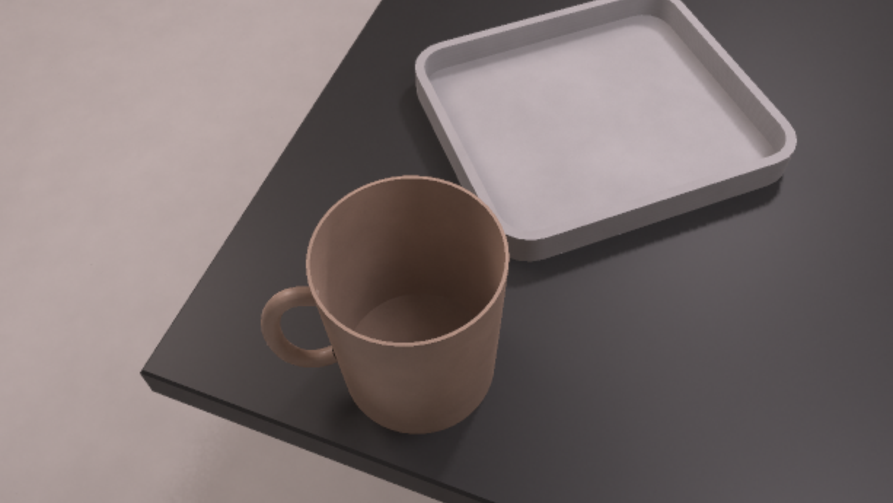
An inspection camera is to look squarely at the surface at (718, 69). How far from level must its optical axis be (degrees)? 2
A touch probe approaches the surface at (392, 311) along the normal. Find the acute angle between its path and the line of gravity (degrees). 0
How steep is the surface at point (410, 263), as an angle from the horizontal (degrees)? 88
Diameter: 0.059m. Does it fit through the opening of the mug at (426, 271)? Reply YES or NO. YES
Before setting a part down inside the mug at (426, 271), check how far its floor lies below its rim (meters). 0.110
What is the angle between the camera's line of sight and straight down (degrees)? 34
